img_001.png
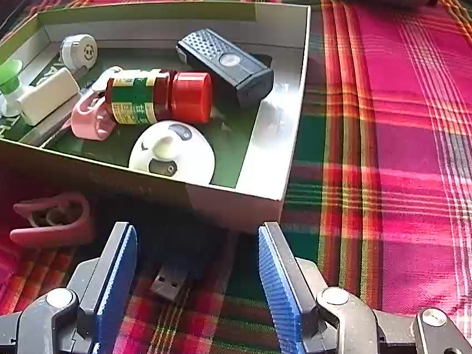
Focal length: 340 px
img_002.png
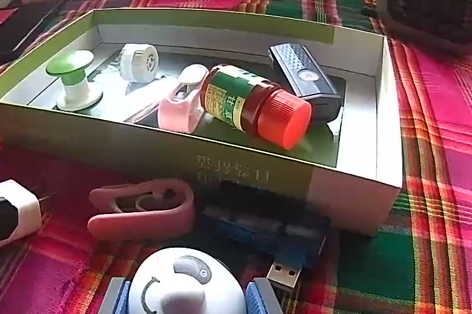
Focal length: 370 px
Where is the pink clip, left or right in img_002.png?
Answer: Left
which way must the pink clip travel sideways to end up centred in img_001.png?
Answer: Right
